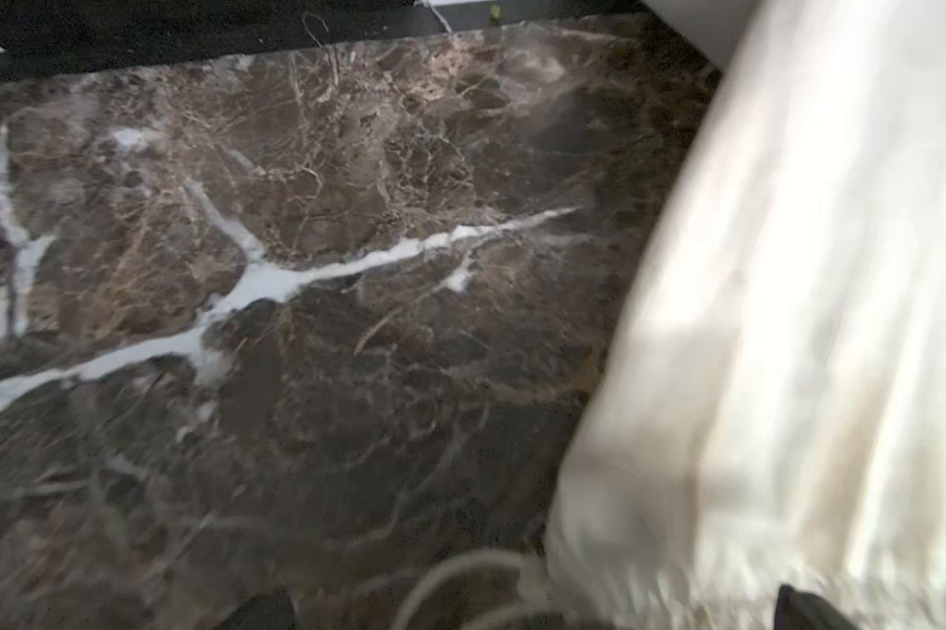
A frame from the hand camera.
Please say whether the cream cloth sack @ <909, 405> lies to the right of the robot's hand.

Yes.

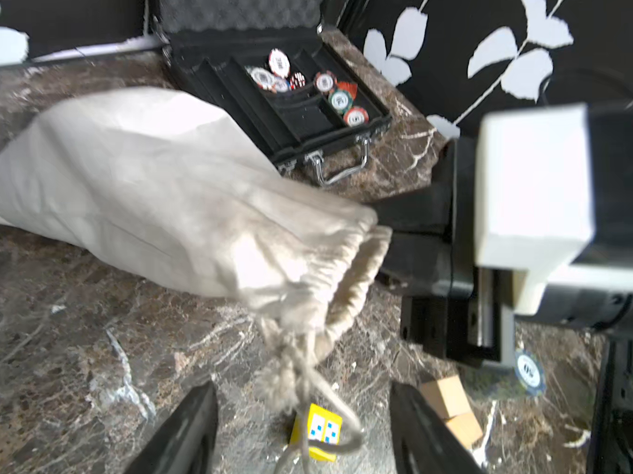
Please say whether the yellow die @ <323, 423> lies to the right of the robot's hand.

Yes.

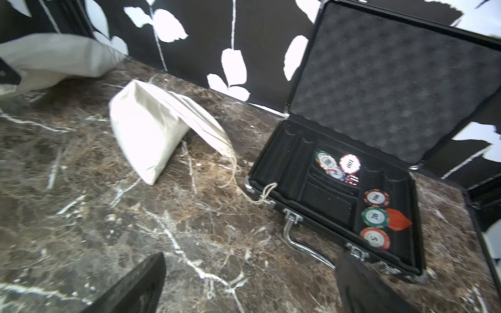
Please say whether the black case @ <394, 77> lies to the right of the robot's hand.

Yes.

